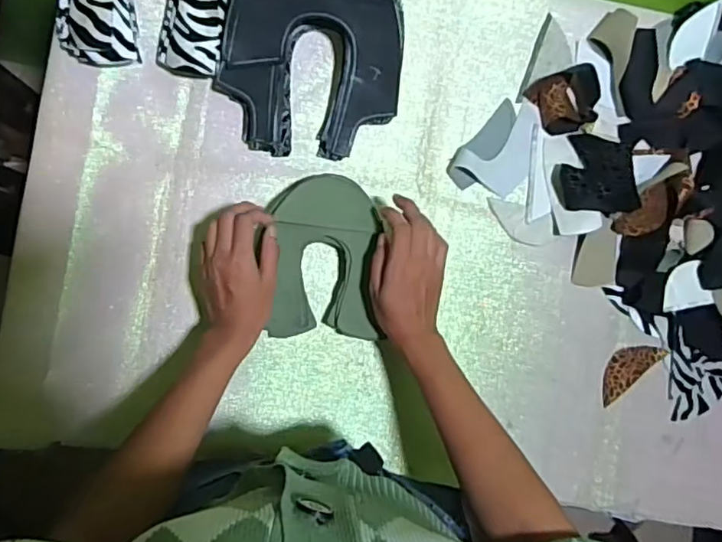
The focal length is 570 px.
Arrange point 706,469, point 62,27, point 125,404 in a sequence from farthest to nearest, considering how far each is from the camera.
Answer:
point 706,469, point 125,404, point 62,27

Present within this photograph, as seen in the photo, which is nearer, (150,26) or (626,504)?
(150,26)

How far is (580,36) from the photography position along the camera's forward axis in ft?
2.27

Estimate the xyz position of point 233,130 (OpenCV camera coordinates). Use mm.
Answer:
(-144, -159, 639)

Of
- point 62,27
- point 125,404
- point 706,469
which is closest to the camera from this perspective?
point 62,27

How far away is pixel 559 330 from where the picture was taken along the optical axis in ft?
2.27

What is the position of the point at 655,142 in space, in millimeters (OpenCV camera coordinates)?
(350, -154, 691)

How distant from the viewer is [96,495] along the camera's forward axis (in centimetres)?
40.5

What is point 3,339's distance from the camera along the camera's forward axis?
60.2 centimetres

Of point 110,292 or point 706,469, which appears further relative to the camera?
point 706,469

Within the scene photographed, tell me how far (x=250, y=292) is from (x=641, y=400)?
487 millimetres

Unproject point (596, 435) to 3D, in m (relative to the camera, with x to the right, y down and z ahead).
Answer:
(0.279, 0.196, 0.700)

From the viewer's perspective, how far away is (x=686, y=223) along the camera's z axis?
70.7 cm

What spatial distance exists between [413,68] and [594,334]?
1.251ft

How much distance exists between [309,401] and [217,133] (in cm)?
32.0

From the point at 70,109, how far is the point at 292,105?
0.24 meters

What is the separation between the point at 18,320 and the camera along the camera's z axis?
1.987 ft

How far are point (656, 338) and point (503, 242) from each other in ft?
0.72

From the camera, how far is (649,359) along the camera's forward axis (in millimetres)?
703

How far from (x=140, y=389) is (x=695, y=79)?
73.4 cm

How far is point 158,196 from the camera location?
2.080 feet

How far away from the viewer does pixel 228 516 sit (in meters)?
0.31

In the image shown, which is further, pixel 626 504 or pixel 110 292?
pixel 626 504
